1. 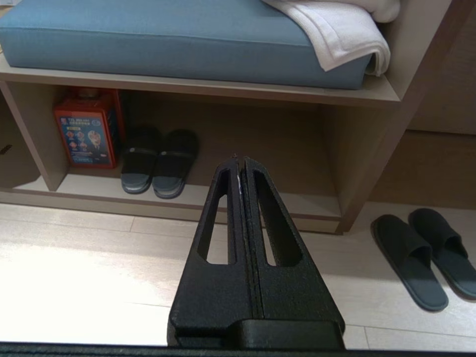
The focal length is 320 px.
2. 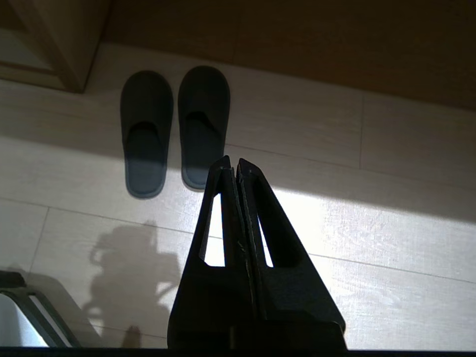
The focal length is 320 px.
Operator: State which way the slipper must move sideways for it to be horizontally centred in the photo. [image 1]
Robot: left
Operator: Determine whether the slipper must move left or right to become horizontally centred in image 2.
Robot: right
